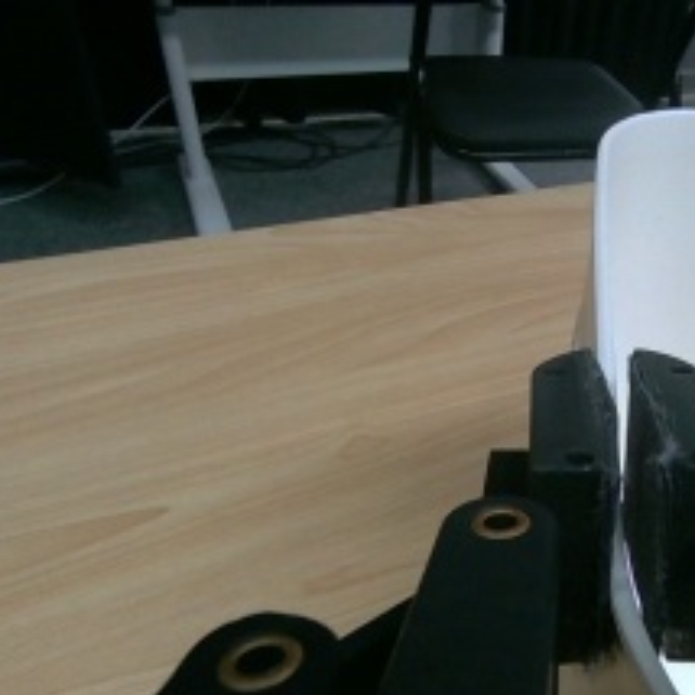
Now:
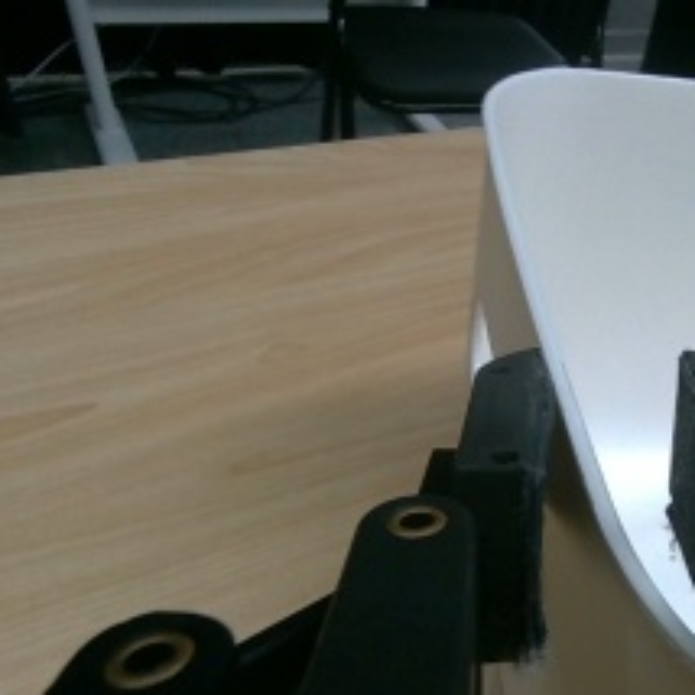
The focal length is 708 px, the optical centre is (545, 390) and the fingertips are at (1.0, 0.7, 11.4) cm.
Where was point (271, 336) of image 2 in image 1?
[351, 427]
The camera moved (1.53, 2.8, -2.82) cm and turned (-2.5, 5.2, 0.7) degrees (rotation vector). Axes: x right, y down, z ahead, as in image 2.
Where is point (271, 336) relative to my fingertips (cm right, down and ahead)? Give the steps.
Match in image 1: (351, 427)
Lens distortion: small
Without the rotation = (351, 427) rotated by (2.5, -5.2, -0.7) degrees = (281, 400)
Parallax in y = 400 − 336 = 64 px
Pixels from centre = 400 − 390 = 10 px
Depth = (focal length × move down − pixels from centre × move ahead) ÷ parallax = (708 × 2.8 − 10 × (-2.82)) ÷ 64 = (1982.4 − (-28.2)) ÷ 64 = 2010.6 ÷ 64 = 31.4 cm
Right of the camera = (x − centre x) × depth ÷ focal length = (271 − 545) × 31.4 ÷ 708 = -12.2 cm
Down from the camera = (y − centre y) × depth ÷ focal length = (336 − 390) × 31.4 ÷ 708 = -2.4 cm
From the fingertips = (right, down, depth) − fingertips = (-12.2, -2.4, 31.4) − (1.0, 0.7, 11.4) = (-13.2, -3.1, 20.0) cm
If I closed now, would that point be between the fingertips? no
